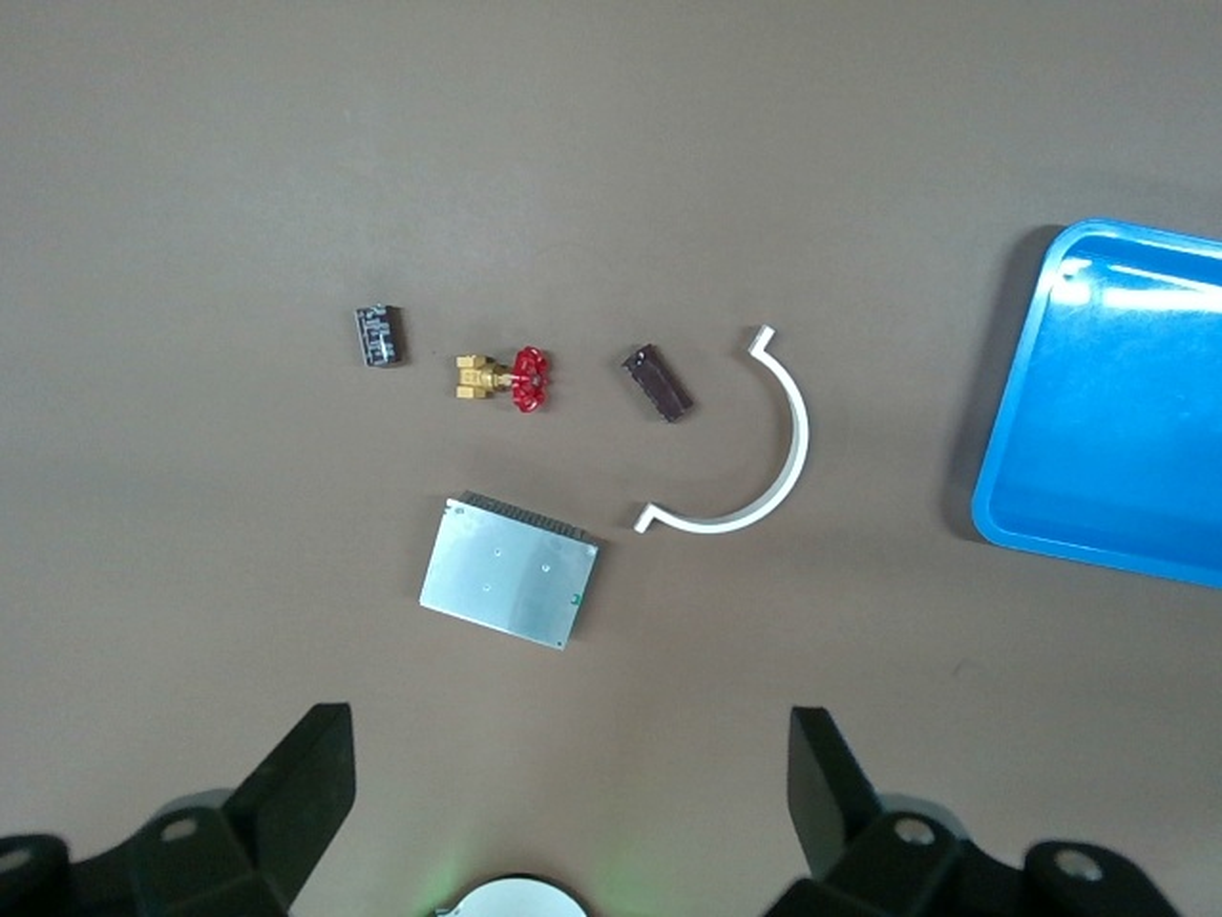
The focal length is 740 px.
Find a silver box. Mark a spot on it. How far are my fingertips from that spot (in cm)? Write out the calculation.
Where the fingertips would meet: at (570, 746), depth ≈ 16.4 cm
Silver box: at (510, 568), depth ≈ 61.7 cm
Forward = object depth - fingertip depth = 61.7 - 16.4 = 45.3 cm
Right of the fingertips ≈ -7.8 cm
Down from the fingertips ≈ 2.2 cm
Distance = √(forward² + right² + down²) = √(45.3² + (-7.8)² + 2.2²) = 46.0 cm
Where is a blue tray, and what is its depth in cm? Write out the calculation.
Location: (1100, 472)
Edges: (1093, 561), (1155, 229)
Size in pixels = √((1155 - 1093)² + (561 - 229)²) = 338 px
Real size ≈ 26.4 cm
Distance = focal length × real size / size in pixels = 740 × 26.4 / 338 = 57.8 cm
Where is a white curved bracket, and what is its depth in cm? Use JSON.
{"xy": [799, 444], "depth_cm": 60.5}
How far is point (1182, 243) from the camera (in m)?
0.557
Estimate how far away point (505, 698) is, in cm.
68.1
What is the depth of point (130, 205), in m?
0.601
